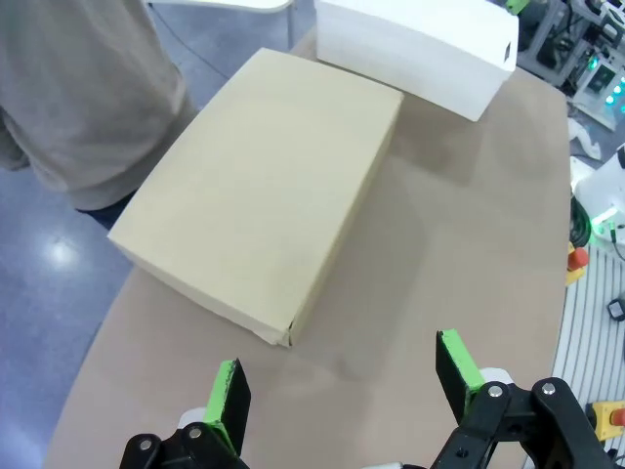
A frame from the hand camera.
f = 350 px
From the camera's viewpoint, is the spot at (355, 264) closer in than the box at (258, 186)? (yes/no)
no

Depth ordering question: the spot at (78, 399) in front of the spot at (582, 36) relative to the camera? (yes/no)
yes

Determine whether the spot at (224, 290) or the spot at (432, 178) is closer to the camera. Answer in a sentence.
Checking the spot at (224, 290) against the spot at (432, 178), the one with less depth is the spot at (224, 290).

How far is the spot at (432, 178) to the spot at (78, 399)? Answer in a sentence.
The distance separating the spot at (432, 178) and the spot at (78, 399) is roughly 607 millimeters.

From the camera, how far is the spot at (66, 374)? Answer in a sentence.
As far as I can tell, the spot at (66, 374) is 1134 millimeters from the camera.

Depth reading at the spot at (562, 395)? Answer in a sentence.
The photo places the spot at (562, 395) at a depth of 78 millimeters.

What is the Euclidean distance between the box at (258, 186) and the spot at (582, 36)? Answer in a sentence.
The segment joining the box at (258, 186) and the spot at (582, 36) has a length of 2637 millimeters.

